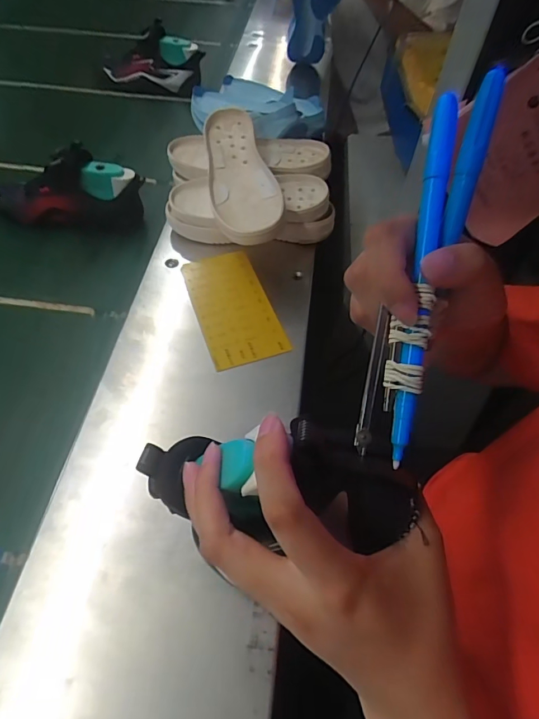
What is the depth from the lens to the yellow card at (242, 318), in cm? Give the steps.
Edges: (215, 255), (255, 362)
Real span across the view ≈ 15.3 cm
Apparent span = √((255 − 215)² + (362 − 255)²) = 114 px
Focal length ≈ 420 px
Depth = focal length × real span / apparent span = 420 × 15.3 / 114 = 56.4 cm
